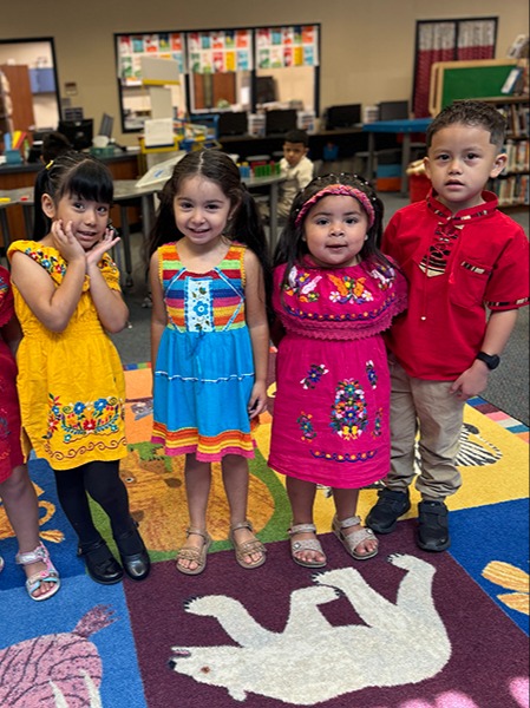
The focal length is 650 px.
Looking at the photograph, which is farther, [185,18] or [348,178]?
[185,18]

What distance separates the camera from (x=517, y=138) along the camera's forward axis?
539 cm

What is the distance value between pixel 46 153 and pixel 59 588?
224cm

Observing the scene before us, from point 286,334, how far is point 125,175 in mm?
3985

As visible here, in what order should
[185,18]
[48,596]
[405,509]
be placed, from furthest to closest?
[185,18] > [405,509] > [48,596]

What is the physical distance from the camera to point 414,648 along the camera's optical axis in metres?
1.19

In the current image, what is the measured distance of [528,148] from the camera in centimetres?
547

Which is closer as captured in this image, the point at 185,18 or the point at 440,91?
the point at 440,91

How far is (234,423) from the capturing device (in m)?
1.33

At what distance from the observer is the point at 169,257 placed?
50.4 inches

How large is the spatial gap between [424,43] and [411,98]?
611mm

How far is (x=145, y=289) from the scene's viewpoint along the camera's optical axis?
3.66 m

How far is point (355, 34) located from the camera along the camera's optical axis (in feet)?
24.1

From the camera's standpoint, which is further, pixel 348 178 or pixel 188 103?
pixel 188 103

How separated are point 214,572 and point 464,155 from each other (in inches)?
39.1

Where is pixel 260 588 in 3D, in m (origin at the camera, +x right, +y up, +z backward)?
(-0.01, -0.49, -1.36)

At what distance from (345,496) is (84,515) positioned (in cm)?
57

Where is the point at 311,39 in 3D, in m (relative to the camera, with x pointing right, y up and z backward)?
(0.51, 3.50, -7.22)

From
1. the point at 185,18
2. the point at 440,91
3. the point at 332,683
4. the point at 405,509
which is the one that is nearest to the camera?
the point at 332,683

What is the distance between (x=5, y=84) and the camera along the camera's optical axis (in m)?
5.95

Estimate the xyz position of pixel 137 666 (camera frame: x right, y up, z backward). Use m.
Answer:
(-0.23, -0.56, -1.17)

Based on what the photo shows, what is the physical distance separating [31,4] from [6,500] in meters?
4.14

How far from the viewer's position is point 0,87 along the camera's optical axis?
230 inches
